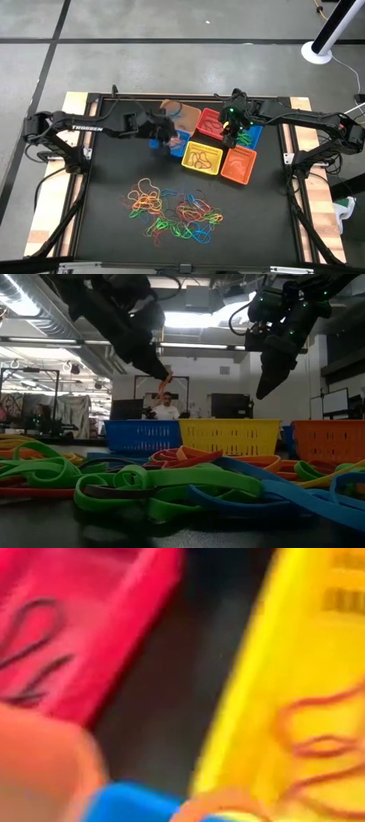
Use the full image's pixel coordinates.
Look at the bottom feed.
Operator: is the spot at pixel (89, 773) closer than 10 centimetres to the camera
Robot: no
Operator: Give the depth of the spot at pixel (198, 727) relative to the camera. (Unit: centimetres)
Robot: 28.3 centimetres
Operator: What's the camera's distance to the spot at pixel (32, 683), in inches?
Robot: 12.0 inches
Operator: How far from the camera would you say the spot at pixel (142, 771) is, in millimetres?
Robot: 272 millimetres
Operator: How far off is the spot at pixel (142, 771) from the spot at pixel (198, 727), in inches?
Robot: 1.4 inches
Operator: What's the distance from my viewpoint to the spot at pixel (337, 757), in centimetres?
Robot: 26.1 centimetres
